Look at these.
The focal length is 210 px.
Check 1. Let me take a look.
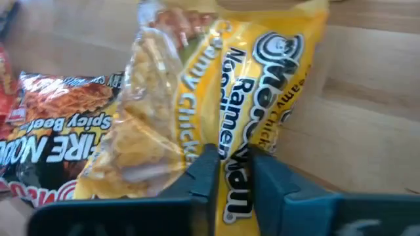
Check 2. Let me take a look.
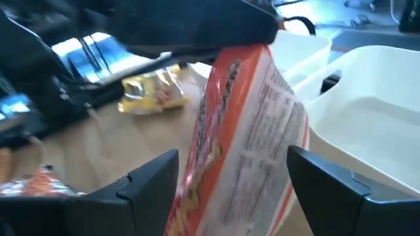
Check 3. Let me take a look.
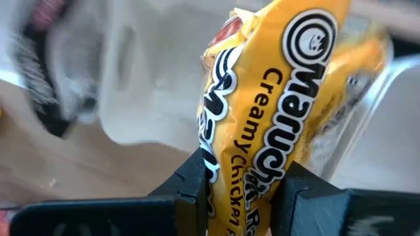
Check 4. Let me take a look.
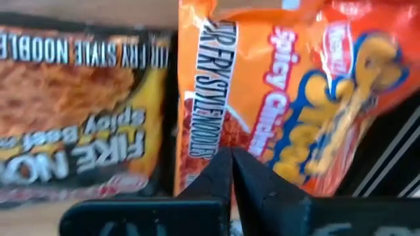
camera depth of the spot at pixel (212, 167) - 78 mm.
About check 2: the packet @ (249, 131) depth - 105 mm.
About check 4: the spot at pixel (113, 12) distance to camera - 102 mm.
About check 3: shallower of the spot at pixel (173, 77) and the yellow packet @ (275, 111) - The yellow packet @ (275, 111).
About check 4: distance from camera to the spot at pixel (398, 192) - 223 mm.
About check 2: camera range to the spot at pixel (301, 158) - 89 mm.
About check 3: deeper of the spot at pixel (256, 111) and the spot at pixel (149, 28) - The spot at pixel (149, 28).
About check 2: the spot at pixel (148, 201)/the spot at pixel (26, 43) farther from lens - The spot at pixel (26, 43).
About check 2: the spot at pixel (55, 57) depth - 377 mm.
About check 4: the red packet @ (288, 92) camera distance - 107 mm.
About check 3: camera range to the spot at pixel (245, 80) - 63 mm.
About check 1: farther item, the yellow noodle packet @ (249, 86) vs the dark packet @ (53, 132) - The dark packet.
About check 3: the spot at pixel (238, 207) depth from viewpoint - 74 mm.
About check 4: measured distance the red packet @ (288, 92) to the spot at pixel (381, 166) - 159 mm.
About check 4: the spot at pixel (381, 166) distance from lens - 196 mm.
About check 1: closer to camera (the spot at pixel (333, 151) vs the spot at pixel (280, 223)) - The spot at pixel (280, 223).
